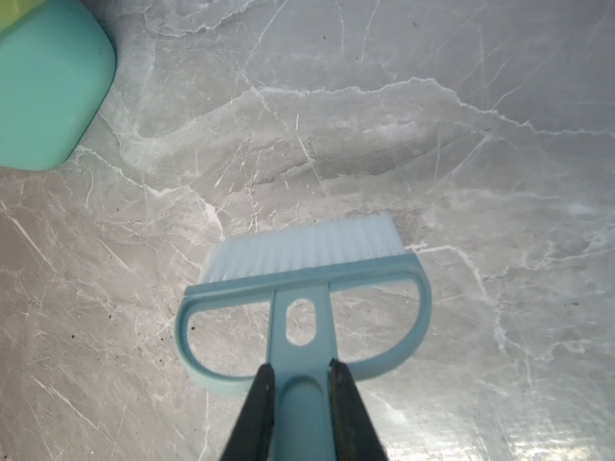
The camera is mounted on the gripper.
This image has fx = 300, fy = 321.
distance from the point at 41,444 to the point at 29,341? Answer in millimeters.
roughly 105 millimeters
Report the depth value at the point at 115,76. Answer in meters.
That's 0.329 meters.
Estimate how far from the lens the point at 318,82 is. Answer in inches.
The depth is 9.1 inches.
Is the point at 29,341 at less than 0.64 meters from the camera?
yes
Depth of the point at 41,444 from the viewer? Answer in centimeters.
It's roughly 33.9 centimeters from the lens.
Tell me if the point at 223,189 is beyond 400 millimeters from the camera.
no
